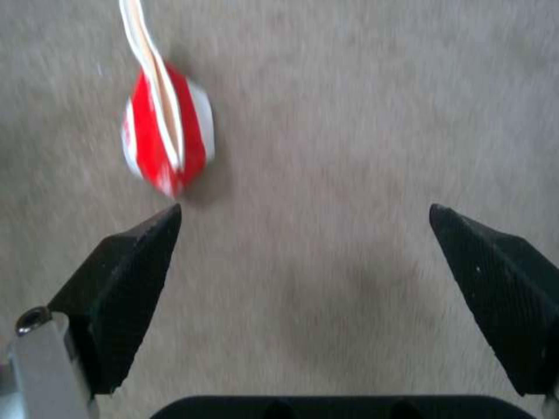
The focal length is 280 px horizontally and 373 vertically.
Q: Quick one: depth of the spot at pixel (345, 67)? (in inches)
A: 12.9 in
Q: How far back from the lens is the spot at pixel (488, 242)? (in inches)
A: 3.5 in
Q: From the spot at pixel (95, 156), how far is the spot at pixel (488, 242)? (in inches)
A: 12.0 in
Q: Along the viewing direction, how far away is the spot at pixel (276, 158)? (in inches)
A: 11.1 in
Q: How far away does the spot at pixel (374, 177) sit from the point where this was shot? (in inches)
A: 11.2 in
